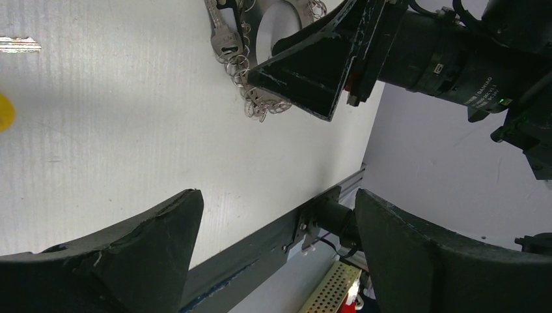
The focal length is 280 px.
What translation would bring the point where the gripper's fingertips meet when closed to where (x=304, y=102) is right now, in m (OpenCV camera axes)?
(0.022, -0.060, 0.075)

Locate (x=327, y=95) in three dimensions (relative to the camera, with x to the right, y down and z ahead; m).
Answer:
(0.036, -0.045, 0.214)

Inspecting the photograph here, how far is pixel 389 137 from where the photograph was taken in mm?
789

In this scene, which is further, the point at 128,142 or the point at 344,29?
the point at 128,142

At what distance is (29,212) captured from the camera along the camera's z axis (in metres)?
0.18

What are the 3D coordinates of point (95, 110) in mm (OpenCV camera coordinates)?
(-125, -30, 194)

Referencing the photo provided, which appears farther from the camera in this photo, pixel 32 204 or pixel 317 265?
pixel 317 265

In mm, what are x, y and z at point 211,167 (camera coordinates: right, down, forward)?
(-73, 13, 306)

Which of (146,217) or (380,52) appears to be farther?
(380,52)

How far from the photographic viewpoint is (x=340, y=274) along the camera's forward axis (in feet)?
2.81

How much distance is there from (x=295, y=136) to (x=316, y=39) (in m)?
0.25

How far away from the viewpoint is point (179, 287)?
0.12 metres

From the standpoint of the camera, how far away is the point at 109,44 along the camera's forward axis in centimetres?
19.0

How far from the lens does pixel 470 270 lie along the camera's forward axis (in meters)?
0.06

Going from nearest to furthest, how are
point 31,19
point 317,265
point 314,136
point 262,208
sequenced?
1. point 31,19
2. point 262,208
3. point 314,136
4. point 317,265

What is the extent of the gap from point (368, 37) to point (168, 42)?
0.498 ft

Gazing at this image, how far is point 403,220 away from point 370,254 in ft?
0.11

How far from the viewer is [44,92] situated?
6.61 inches

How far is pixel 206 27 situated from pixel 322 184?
1.362 ft

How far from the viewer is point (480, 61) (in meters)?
0.20

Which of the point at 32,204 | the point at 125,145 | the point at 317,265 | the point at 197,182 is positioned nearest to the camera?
the point at 32,204

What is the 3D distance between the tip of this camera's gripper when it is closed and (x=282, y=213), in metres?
0.34

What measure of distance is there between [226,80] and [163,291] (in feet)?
0.75

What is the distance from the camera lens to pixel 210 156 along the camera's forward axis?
0.30 m

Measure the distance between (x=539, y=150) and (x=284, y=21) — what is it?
10.48 inches

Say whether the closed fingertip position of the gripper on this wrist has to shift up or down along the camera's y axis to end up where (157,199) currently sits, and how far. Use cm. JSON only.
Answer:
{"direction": "down", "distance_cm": 2.2}

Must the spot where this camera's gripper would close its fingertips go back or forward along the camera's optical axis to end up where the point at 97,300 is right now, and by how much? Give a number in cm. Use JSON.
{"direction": "back", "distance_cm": 8.2}
